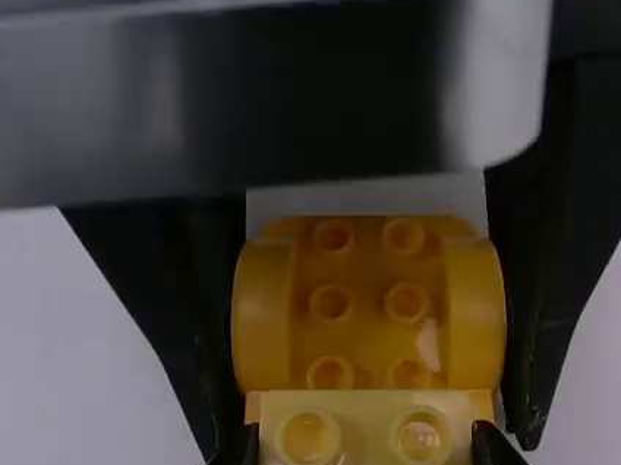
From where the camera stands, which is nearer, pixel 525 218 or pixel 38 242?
pixel 525 218

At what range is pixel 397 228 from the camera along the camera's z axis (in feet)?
0.405

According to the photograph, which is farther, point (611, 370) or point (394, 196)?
point (394, 196)

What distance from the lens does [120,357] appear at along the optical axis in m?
0.146

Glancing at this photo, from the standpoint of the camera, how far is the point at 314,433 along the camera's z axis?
86mm

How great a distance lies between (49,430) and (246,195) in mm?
77

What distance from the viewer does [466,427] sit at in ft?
0.274

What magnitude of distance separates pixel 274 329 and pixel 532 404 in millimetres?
54

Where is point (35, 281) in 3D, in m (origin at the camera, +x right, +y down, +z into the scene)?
(-0.072, 0.013, 0.157)

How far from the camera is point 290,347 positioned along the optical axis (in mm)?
114

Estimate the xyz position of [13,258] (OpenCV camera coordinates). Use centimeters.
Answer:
(-7.9, 0.7, 16.1)

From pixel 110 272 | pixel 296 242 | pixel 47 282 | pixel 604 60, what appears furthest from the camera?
pixel 47 282

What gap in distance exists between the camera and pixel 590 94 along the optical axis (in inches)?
3.18

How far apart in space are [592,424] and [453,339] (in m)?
0.051

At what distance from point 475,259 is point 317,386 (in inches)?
1.60

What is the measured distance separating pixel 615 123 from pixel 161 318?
8.2 centimetres

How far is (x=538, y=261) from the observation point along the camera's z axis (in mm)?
98

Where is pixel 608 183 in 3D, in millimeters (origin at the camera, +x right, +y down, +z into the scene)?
(47, -8, 87)

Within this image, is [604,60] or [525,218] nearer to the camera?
[604,60]

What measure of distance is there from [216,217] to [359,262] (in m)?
0.035

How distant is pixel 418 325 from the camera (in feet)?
0.377

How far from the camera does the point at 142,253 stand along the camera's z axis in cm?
9.9

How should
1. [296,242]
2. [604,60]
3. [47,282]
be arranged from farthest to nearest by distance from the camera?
[47,282], [296,242], [604,60]
